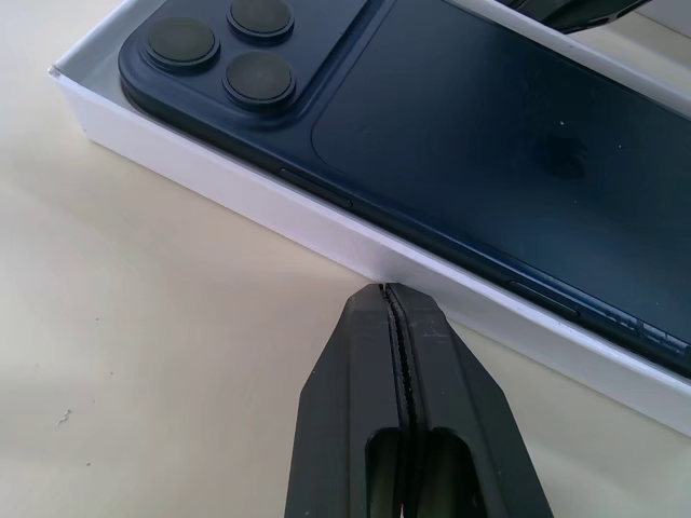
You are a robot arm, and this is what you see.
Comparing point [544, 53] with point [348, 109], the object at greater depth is point [544, 53].
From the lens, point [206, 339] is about 0.094 m away.
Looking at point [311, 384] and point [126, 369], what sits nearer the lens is point [311, 384].
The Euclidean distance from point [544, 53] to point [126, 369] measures 0.136 m.
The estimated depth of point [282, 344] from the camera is 0.097 m.
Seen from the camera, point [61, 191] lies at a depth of 0.101 m.
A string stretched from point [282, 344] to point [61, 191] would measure 0.065 m.
